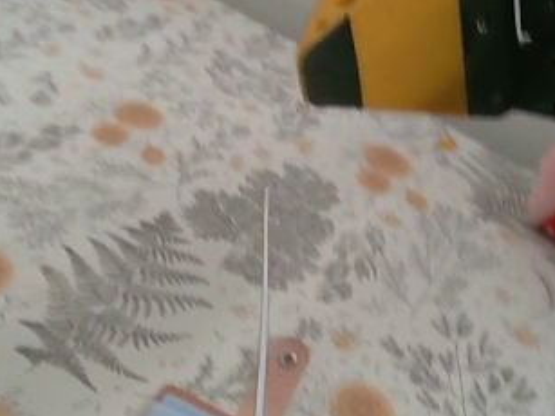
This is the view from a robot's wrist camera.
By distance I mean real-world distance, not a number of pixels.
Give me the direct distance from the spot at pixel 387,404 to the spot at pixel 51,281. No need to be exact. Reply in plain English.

That's roughly 0.21 meters.

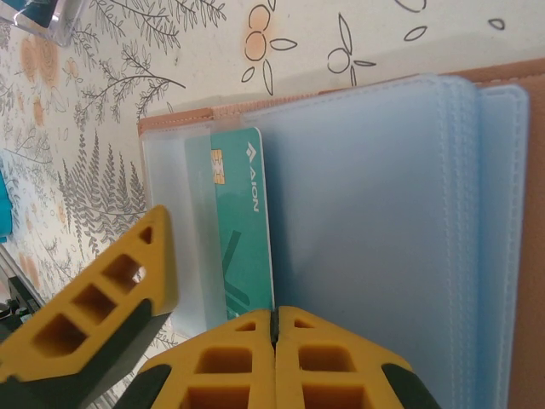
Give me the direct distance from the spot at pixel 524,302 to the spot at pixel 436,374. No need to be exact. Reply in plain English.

That's roughly 0.03 meters.

